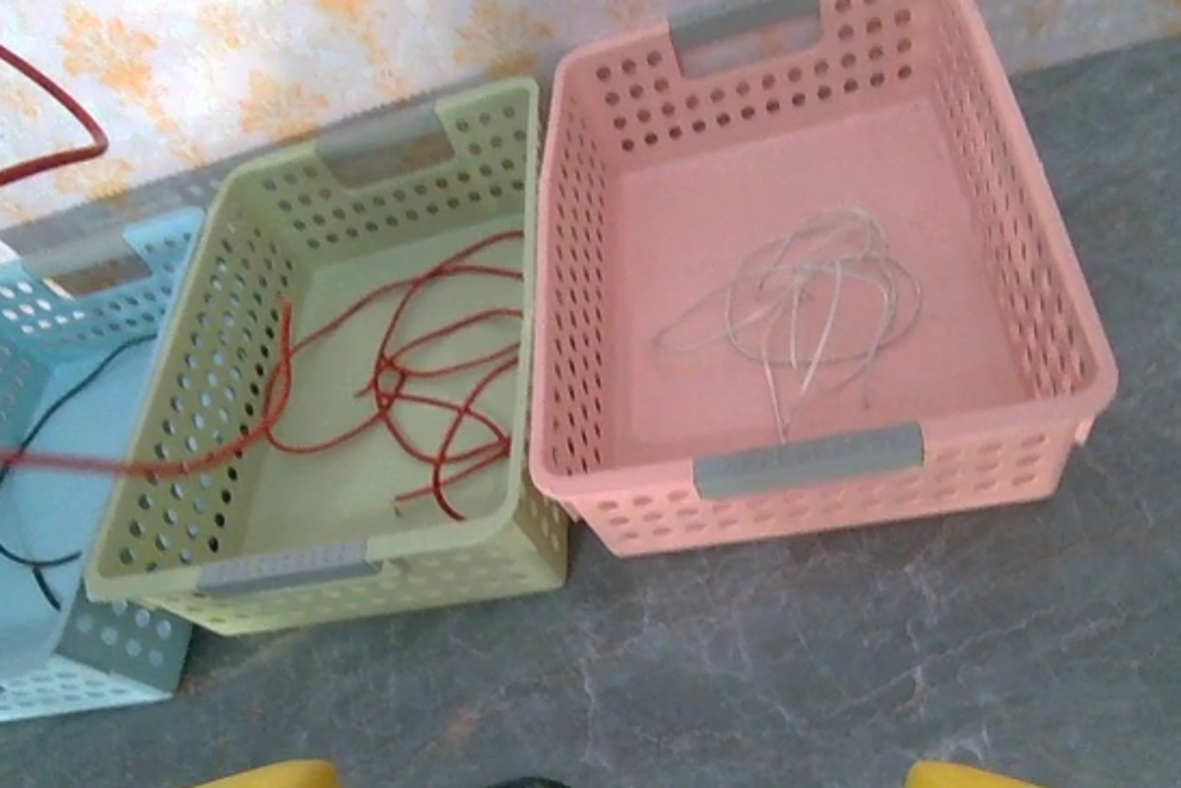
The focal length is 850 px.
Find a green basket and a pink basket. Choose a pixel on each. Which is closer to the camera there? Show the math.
Green basket: pixel (175, 545), depth ≈ 41.8 cm
Pink basket: pixel (676, 169), depth ≈ 51.3 cm
Comparison: 41.8 < 51.3
Closer: green basket
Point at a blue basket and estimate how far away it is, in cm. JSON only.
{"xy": [9, 342], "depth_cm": 57.6}
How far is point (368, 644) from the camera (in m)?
0.412
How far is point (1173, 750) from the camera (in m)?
0.291
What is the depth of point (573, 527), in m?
0.410
